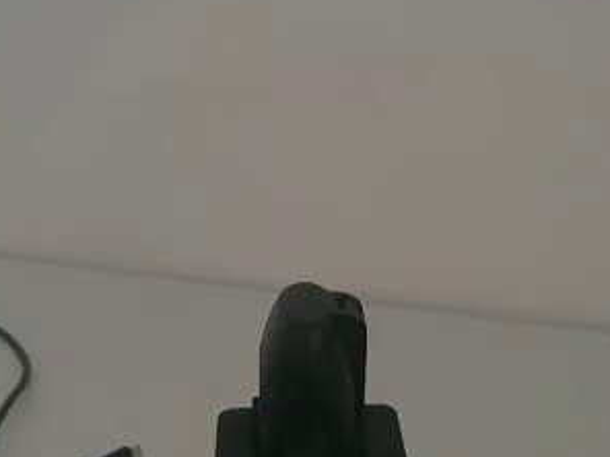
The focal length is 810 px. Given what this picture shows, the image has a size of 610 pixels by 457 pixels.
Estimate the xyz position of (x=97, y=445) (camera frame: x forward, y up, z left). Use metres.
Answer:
(0.393, -0.108, 0.103)

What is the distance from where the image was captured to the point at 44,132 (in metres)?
0.54

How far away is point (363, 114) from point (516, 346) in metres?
0.17

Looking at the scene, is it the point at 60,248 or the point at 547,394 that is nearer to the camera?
the point at 547,394

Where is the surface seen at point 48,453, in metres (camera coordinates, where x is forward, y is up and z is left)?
(0.386, -0.111, 0.126)

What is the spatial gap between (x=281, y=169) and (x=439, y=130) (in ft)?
0.34

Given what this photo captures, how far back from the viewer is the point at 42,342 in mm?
477

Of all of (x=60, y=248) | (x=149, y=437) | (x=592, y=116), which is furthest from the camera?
(x=60, y=248)

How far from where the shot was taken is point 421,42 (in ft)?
1.59

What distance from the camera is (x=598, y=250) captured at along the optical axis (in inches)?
20.94

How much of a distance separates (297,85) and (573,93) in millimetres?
164

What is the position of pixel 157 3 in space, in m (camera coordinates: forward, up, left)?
(0.493, 0.135, 0.089)

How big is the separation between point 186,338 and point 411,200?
0.563ft

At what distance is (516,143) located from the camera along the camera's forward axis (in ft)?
1.67

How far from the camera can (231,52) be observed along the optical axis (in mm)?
502

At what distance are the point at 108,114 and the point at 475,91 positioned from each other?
0.23m

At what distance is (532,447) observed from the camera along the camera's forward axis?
38.7 centimetres

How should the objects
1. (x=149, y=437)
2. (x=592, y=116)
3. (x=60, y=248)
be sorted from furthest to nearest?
1. (x=60, y=248)
2. (x=592, y=116)
3. (x=149, y=437)

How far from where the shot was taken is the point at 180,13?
0.49 m

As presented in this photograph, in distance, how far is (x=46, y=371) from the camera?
45.2 cm

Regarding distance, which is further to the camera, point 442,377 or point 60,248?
point 60,248

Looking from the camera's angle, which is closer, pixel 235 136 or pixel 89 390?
pixel 89 390

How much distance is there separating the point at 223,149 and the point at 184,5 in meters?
0.10
